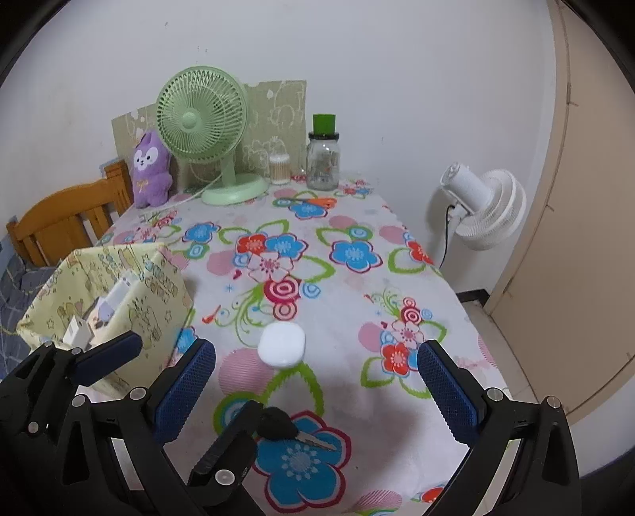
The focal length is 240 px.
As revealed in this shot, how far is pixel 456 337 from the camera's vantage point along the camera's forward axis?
25.1cm

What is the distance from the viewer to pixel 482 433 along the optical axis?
47mm

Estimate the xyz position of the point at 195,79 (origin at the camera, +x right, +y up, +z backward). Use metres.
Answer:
(-0.225, 0.362, -0.310)

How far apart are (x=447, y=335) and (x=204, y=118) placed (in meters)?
0.52

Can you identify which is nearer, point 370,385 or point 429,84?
point 370,385

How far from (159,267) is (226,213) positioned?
297mm

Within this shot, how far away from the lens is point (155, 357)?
19.5cm

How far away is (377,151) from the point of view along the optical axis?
652 millimetres

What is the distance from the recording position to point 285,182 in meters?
0.61

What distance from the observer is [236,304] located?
294 millimetres

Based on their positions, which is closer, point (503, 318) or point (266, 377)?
point (266, 377)

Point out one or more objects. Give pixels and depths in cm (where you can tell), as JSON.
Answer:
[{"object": "white fan", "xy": [485, 203], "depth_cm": 57.2}, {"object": "purple plush toy", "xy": [149, 174], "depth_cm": 49.8}, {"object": "green lid", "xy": [324, 124], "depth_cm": 47.4}, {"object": "green fan", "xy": [205, 130], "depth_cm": 37.6}, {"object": "black car key", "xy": [283, 426], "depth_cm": 17.7}, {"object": "wooden chair", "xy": [60, 222]}]

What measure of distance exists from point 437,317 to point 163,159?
0.70m

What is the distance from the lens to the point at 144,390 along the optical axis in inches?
2.52

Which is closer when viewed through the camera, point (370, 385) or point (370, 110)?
point (370, 385)

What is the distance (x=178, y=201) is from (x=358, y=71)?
0.60 m

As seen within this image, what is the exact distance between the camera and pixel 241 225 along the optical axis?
1.457 ft

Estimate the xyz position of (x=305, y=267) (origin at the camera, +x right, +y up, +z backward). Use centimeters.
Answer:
(-1.3, 0.6, -34.9)
